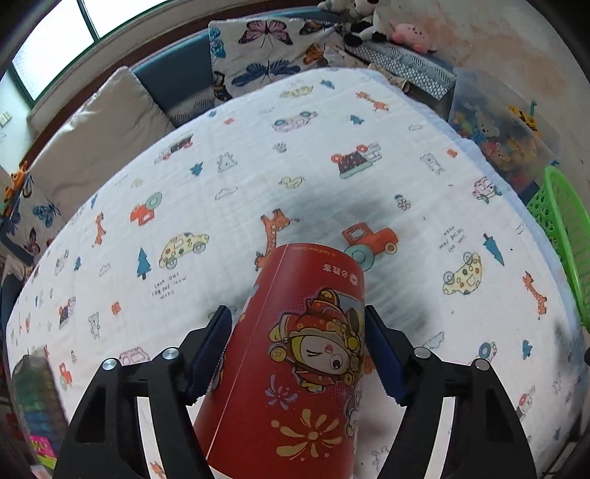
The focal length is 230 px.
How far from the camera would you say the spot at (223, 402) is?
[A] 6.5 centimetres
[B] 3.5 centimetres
[A] 6.5 centimetres
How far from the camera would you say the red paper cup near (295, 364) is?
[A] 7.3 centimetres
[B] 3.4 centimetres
[A] 7.3 centimetres
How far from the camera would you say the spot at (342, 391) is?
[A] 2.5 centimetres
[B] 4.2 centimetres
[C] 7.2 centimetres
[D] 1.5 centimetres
[C] 7.2 centimetres
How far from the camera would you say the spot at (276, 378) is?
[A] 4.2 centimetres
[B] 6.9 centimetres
[B] 6.9 centimetres
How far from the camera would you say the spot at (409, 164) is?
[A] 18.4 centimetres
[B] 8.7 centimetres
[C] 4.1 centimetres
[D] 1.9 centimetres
[A] 18.4 centimetres
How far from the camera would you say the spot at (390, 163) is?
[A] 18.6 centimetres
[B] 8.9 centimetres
[A] 18.6 centimetres
